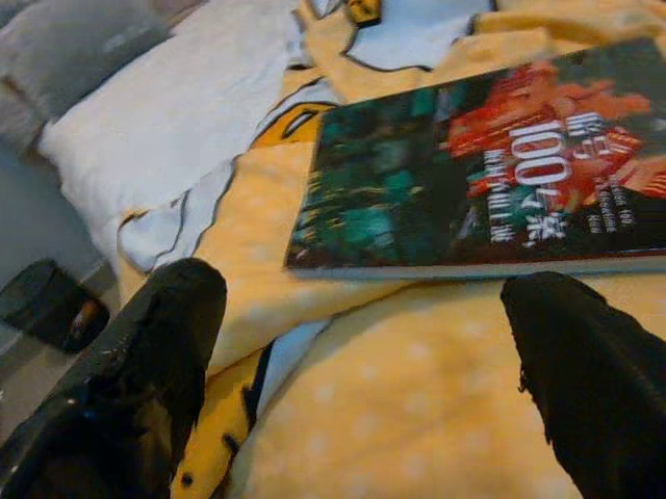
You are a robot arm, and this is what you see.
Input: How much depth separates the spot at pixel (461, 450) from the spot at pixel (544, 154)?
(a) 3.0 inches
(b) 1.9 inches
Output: (b) 1.9 inches
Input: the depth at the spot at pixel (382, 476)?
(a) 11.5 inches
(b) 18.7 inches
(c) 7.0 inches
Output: (c) 7.0 inches
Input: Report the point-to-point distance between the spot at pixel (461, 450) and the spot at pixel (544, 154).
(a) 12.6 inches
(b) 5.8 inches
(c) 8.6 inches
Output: (b) 5.8 inches
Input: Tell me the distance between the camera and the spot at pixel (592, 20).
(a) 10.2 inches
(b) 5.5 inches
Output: (a) 10.2 inches
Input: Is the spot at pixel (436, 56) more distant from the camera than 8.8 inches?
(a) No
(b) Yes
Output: (b) Yes
